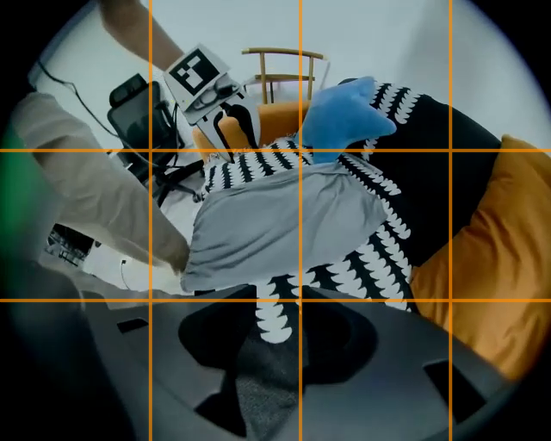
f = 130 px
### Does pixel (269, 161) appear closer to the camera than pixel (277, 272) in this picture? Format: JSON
{"value": false}

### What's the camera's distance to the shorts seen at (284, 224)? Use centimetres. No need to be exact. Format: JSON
{"value_cm": 27}

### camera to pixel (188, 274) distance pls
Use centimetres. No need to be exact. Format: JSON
{"value_cm": 25}

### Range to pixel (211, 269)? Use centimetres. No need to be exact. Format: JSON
{"value_cm": 24}

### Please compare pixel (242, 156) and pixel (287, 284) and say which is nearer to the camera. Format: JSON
{"value": "pixel (287, 284)"}

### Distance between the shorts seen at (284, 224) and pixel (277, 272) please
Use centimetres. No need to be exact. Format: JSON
{"value_cm": 10}

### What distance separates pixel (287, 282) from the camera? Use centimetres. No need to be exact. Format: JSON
{"value_cm": 21}

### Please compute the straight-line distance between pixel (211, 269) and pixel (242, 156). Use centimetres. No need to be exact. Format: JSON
{"value_cm": 43}

